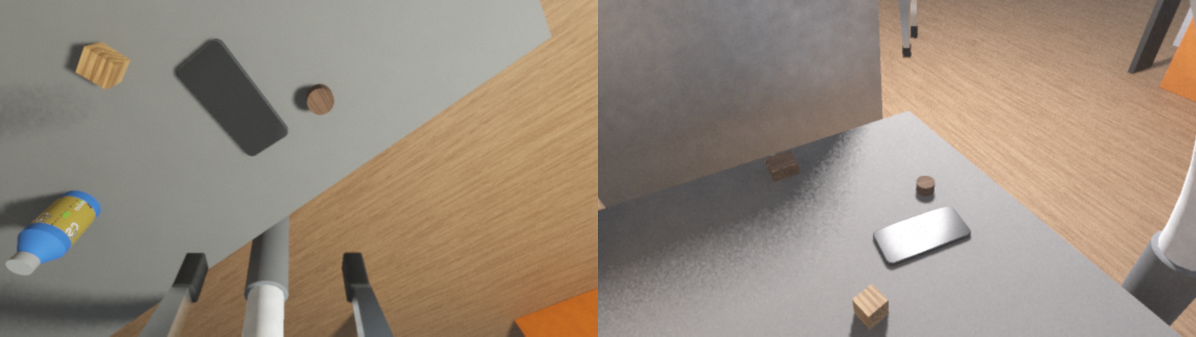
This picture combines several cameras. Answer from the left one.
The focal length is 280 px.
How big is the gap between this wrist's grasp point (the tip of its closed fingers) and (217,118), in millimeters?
303

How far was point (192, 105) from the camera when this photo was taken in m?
0.38

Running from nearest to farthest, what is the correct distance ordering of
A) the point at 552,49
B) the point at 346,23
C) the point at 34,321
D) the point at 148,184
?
the point at 346,23 < the point at 148,184 < the point at 34,321 < the point at 552,49

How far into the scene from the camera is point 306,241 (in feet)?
4.78

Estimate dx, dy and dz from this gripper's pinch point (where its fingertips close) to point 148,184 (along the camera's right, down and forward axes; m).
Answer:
(-0.228, -0.013, 0.329)

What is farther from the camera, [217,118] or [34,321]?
[34,321]

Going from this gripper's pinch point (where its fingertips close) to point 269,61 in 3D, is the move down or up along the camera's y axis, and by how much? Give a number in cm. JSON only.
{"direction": "up", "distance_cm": 17.0}

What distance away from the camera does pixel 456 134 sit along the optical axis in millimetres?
1153

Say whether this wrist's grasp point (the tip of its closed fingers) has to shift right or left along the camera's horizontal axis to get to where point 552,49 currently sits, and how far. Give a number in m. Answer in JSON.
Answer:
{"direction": "right", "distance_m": 0.897}

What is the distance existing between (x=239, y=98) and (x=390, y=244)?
1335mm

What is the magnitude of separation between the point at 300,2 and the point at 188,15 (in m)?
0.13

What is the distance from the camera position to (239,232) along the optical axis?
50.3cm

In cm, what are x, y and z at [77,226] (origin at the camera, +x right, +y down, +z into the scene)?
(-32.8, 8.5, 41.6)

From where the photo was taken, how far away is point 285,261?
2.025 feet

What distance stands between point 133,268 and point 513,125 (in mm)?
1371

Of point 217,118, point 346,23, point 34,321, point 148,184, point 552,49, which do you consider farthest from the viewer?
point 552,49

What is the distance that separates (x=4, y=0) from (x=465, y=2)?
517mm

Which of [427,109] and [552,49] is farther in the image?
[552,49]

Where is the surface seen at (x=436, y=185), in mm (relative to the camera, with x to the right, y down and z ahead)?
(629, 79, 1286)

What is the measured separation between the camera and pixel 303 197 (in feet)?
1.53

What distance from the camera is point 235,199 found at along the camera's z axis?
1.526ft

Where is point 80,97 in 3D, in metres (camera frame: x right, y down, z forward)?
(-0.287, -0.093, 0.371)

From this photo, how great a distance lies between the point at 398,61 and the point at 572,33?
3.466 feet

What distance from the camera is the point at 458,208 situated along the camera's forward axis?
4.463 ft

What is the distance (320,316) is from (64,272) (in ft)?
5.20

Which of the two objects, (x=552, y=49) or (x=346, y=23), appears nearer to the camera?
(x=346, y=23)

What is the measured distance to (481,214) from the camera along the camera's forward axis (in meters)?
1.38
